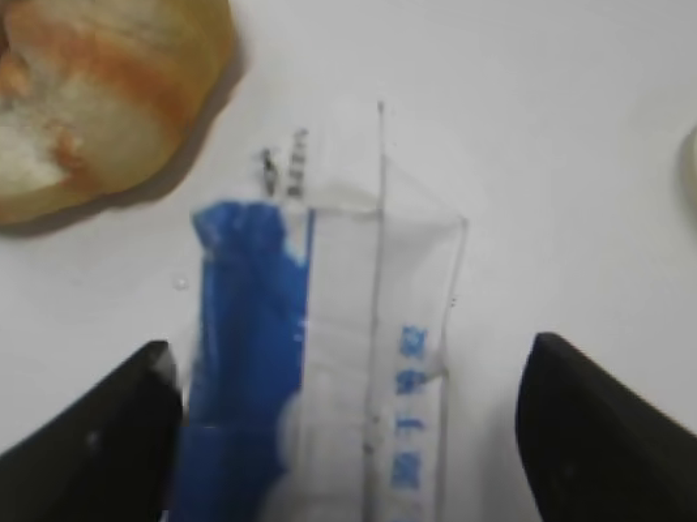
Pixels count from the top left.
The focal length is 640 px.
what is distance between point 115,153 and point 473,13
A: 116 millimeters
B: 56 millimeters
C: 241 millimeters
A
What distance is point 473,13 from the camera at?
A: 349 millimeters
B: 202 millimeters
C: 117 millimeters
B
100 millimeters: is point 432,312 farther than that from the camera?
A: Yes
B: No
B
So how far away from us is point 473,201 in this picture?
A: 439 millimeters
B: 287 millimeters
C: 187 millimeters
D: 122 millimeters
C
